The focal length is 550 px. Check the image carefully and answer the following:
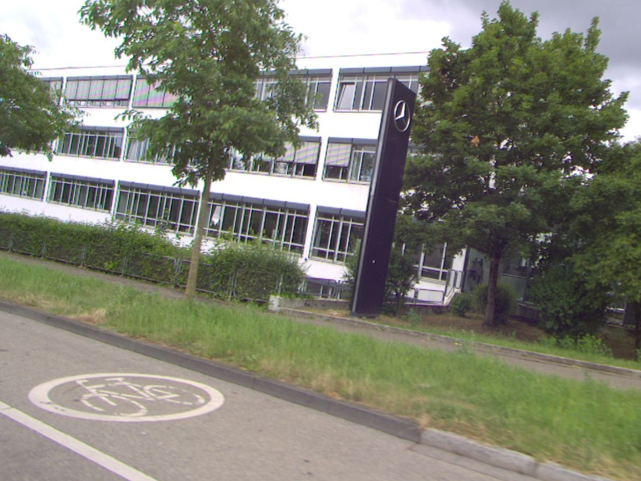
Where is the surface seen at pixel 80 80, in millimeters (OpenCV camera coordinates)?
(-18121, -11771, 46074)

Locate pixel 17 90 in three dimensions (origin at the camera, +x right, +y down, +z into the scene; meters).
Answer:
(-7.41, -3.58, 15.16)

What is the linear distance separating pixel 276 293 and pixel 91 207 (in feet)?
116

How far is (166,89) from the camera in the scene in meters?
9.31

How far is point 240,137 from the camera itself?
30.2ft

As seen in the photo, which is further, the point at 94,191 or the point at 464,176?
the point at 94,191

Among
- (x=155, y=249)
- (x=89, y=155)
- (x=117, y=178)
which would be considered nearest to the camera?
(x=155, y=249)

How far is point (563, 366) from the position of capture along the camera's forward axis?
10.1 m

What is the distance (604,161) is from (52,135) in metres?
14.8

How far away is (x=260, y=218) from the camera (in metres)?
36.1

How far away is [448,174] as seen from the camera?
17598 mm

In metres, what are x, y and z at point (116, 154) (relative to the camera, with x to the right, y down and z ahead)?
(-17.34, -7.09, 51.31)

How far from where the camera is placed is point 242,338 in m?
7.47

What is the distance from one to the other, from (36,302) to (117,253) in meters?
10.8

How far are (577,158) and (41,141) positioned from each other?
14533 mm

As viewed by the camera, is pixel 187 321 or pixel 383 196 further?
pixel 383 196

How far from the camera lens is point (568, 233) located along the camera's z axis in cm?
1458

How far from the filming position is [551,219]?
14.7 metres

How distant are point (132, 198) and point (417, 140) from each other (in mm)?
27930

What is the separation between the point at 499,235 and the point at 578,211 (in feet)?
12.7

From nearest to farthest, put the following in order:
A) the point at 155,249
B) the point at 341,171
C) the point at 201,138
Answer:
the point at 201,138 < the point at 155,249 < the point at 341,171

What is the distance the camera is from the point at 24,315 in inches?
349

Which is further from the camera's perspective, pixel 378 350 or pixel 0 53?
pixel 0 53
